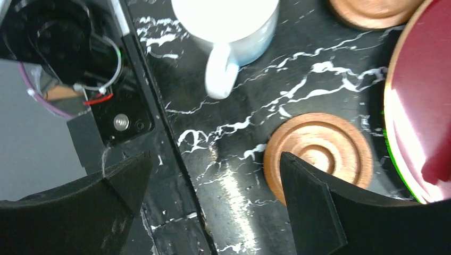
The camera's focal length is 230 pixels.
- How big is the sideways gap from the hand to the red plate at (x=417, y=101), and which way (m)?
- 0.205 m right
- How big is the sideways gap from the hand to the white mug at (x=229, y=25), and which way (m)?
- 0.012 m right
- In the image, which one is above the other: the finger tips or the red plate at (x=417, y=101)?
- The red plate at (x=417, y=101)
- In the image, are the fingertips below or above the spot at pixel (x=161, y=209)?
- Above
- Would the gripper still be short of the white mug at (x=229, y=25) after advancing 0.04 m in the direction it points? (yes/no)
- Yes
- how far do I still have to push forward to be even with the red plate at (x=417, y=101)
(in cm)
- 8.7 cm
